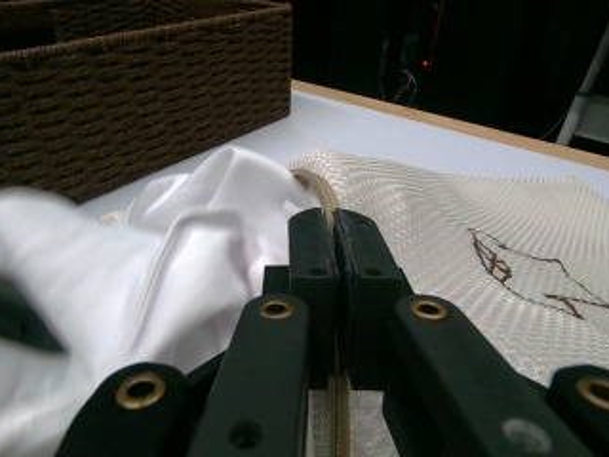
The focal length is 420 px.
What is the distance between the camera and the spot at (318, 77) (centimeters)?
Close to 144.7 centimeters.
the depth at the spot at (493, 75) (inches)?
Around 60.5 inches.
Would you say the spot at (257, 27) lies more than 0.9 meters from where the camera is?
No
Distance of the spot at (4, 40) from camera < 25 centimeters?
No
